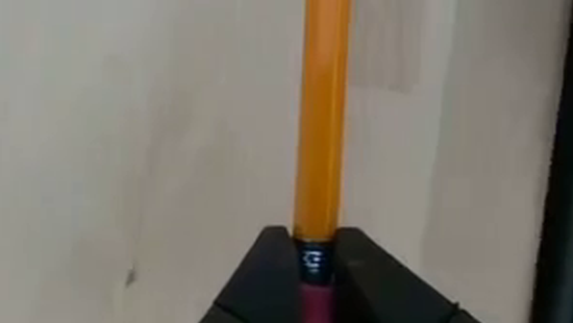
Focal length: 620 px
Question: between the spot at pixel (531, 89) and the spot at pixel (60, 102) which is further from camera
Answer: The spot at pixel (531, 89).

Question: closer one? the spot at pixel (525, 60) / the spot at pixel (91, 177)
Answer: The spot at pixel (91, 177).

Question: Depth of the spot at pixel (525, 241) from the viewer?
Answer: Approximately 23.0 centimetres.

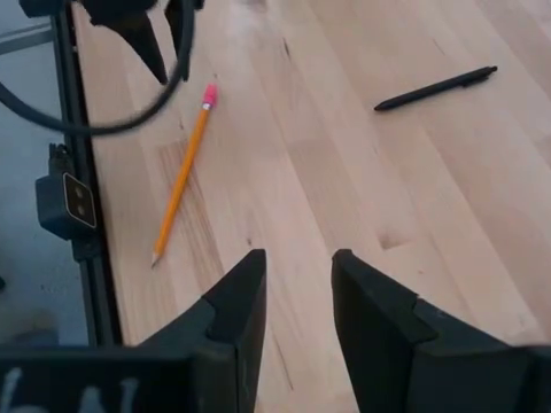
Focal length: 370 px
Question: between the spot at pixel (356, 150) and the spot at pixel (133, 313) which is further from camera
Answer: The spot at pixel (356, 150).

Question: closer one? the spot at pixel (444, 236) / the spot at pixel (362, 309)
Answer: The spot at pixel (362, 309).

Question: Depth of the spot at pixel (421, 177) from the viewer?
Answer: Approximately 36.5 centimetres.

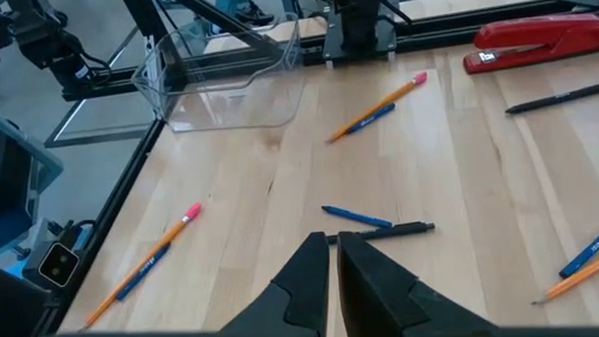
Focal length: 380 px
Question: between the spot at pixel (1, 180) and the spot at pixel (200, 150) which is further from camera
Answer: The spot at pixel (1, 180).

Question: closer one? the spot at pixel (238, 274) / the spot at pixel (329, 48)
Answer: The spot at pixel (238, 274).

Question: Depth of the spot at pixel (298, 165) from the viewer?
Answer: Approximately 53.3 centimetres.

